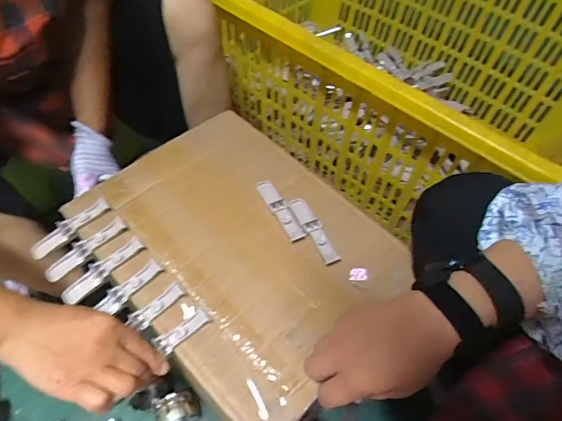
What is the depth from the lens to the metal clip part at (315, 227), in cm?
49.9
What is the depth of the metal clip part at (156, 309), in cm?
44.2
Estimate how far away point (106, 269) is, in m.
0.459
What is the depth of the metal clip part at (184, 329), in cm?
42.9
